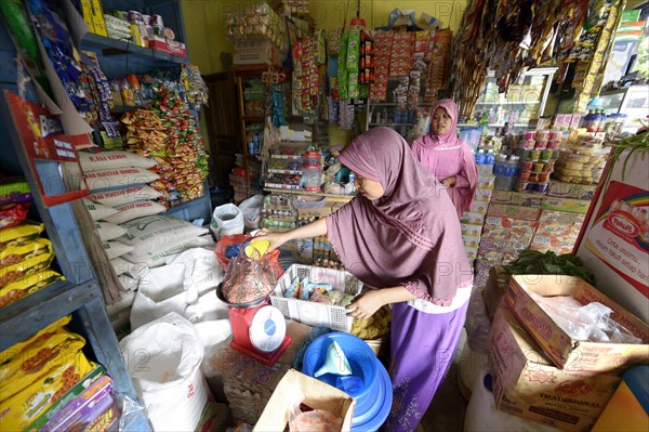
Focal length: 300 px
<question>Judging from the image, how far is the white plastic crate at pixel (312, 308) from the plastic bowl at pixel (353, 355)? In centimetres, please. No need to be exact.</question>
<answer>31 cm.</answer>
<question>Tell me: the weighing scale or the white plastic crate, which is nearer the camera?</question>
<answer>The weighing scale.</answer>
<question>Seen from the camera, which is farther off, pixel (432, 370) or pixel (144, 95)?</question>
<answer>Pixel (144, 95).</answer>
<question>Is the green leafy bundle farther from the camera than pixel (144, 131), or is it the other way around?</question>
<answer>Pixel (144, 131).</answer>
